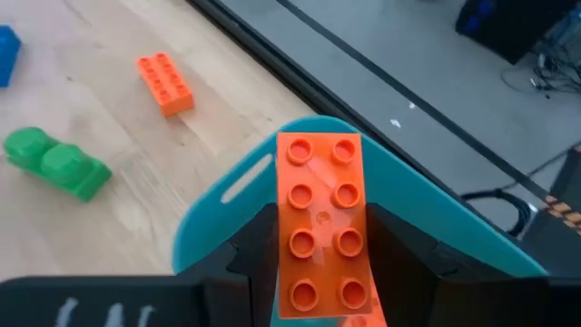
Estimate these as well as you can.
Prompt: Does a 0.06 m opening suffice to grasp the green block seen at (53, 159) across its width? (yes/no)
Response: yes

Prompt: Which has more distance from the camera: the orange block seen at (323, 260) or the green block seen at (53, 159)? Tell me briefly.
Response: My answer is the green block.

